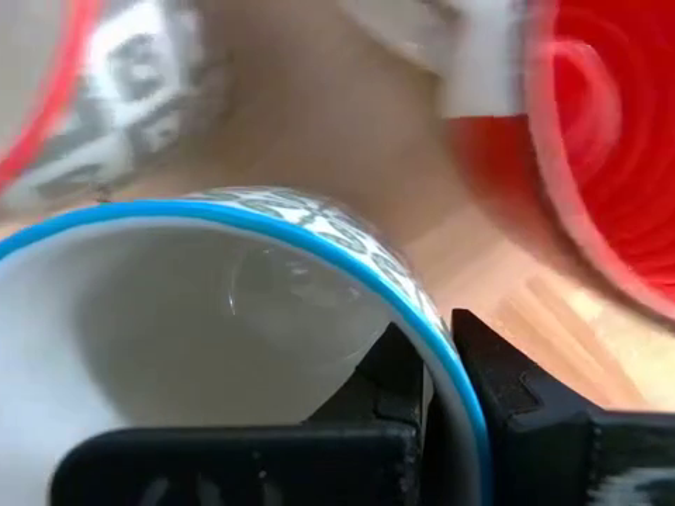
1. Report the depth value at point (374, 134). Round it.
16 centimetres
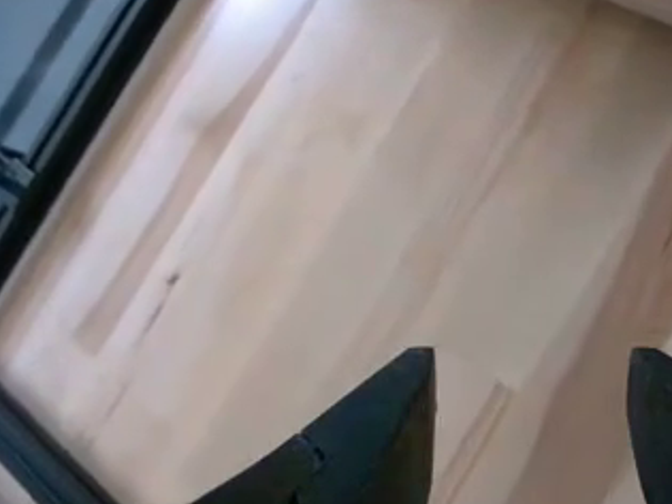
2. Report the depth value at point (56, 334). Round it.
46 centimetres
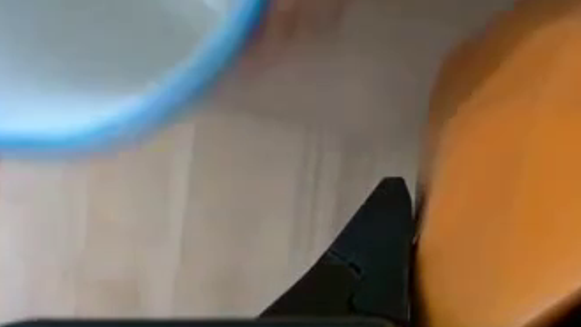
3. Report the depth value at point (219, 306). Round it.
26 centimetres
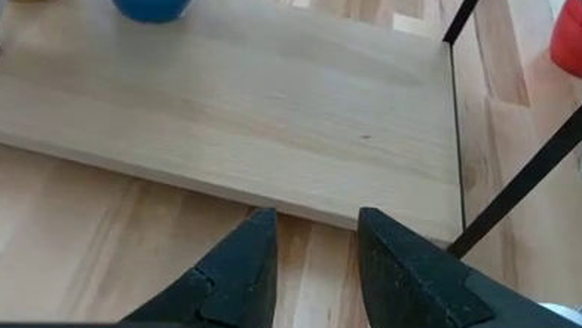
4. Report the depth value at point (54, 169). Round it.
32 centimetres
